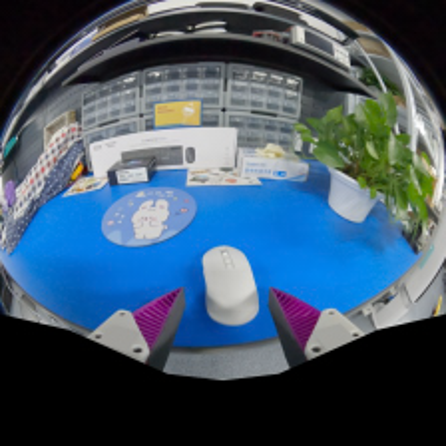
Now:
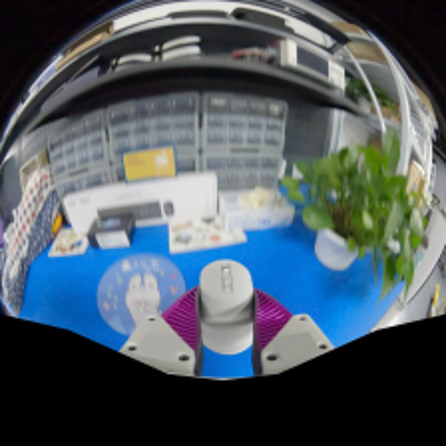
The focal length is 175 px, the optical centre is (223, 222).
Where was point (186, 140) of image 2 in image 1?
[211, 99]
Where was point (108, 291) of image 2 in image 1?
[116, 212]
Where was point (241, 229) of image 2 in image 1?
[257, 177]
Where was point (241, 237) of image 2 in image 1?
[257, 182]
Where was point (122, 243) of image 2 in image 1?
[141, 179]
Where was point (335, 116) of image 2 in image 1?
[350, 99]
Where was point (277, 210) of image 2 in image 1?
[292, 163]
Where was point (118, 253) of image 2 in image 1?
[135, 187]
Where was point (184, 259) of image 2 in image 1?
[198, 191]
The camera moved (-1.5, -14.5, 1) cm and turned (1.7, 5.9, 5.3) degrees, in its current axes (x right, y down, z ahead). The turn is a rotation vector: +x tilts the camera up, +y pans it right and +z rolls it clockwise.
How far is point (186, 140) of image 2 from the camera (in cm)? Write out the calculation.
Same point in image 1: (211, 99)
Lens distortion: too large to triangulate
Depth ≈ 46.2 cm
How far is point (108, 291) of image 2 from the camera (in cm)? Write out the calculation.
Same point in image 1: (116, 212)
Lens distortion: too large to triangulate
Depth ≈ 30.2 cm
